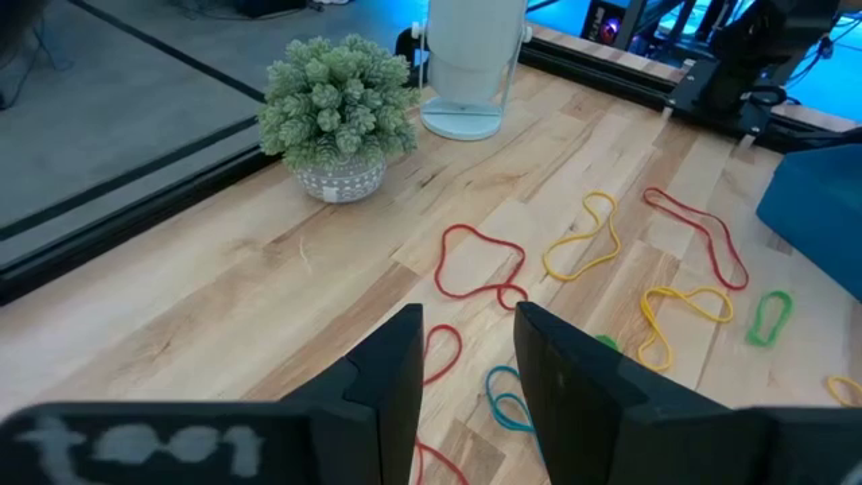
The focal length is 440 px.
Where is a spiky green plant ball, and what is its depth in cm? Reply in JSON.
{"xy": [340, 99], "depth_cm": 35.4}
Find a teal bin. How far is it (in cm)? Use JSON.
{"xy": [810, 208], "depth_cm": 41.5}
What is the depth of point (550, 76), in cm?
68.7
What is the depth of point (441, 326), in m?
0.342
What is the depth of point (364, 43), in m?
0.388
